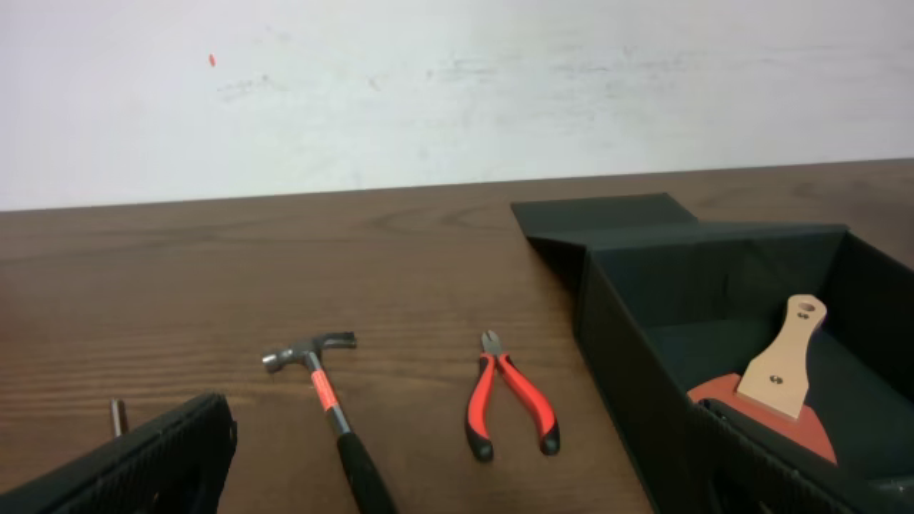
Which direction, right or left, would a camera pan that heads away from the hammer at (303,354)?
right
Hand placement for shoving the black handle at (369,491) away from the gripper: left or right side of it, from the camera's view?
right
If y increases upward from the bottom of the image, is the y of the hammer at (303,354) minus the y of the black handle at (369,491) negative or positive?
positive
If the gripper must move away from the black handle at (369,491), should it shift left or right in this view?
right
